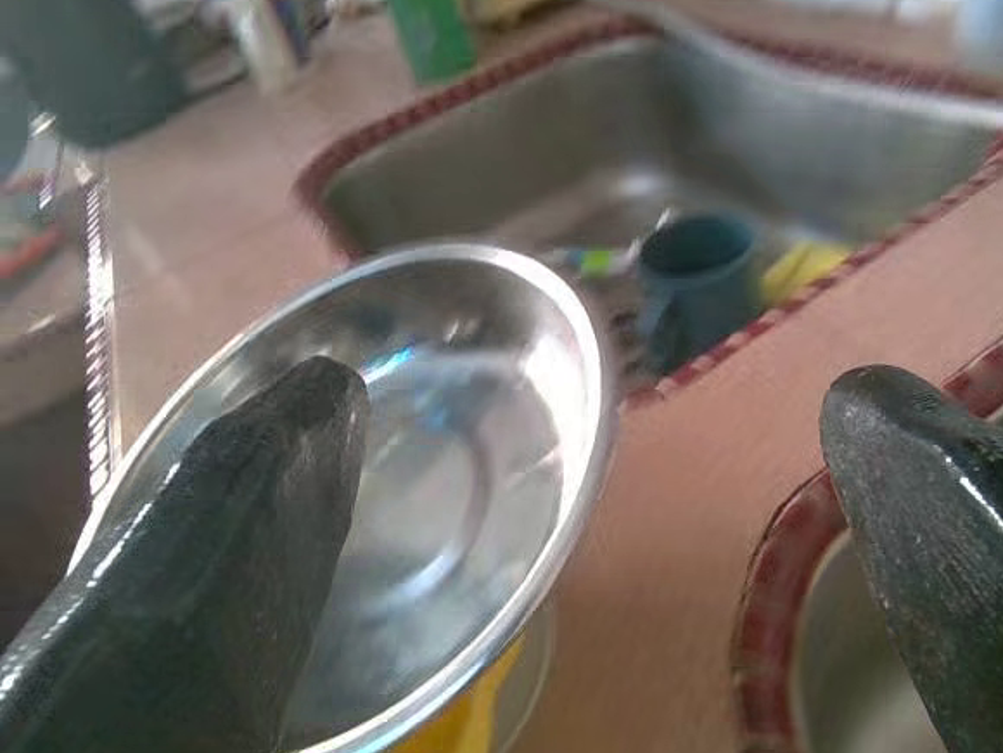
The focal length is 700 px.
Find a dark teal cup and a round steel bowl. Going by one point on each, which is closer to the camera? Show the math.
Dark teal cup: at (713, 276), depth ≈ 42.6 cm
Round steel bowl: at (478, 352), depth ≈ 19.1 cm
Depths: 19.1 < 42.6
Closer: round steel bowl
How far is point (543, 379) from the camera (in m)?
0.172
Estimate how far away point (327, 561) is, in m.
0.082
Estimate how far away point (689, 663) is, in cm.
19.6
